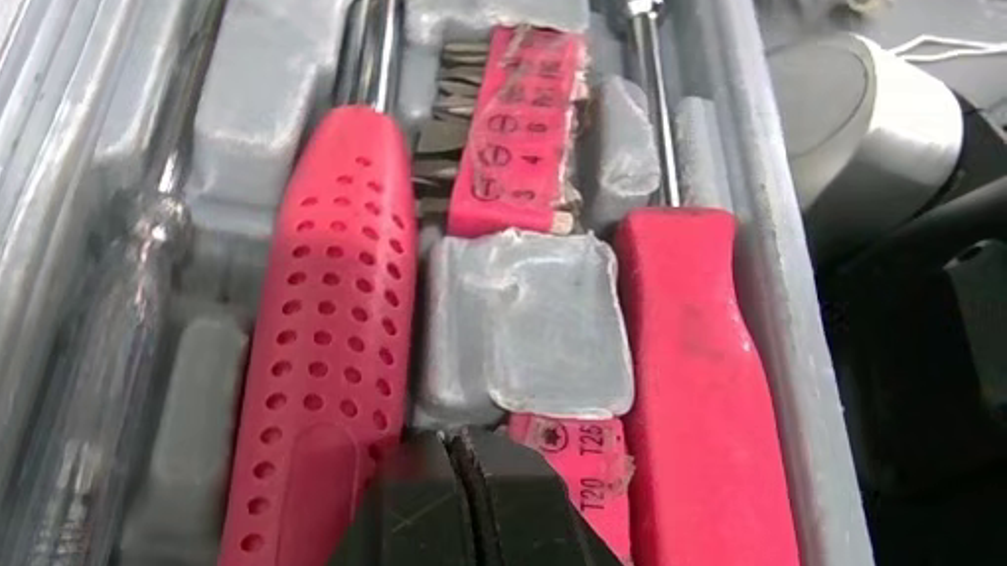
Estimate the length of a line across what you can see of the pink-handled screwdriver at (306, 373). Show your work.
Physical size ~ 2.0 cm
Edge pixels: (250, 363), (403, 392)
Size in pixels = sqrt((403 - 250)**2 + (392 - 363)**2) = 156 px
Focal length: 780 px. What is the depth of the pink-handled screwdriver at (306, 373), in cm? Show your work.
Depth = focal length * physical size / size in pixels = 780 * 2.0 / 156 = 10.0 cm
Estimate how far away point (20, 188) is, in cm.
10.5
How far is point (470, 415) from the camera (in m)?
0.109
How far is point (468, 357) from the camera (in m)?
0.111
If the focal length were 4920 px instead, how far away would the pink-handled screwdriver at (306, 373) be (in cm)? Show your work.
Depth = focal length * physical size / size in pixels = 4920 * 2.0 / 156 = 63.1 cm
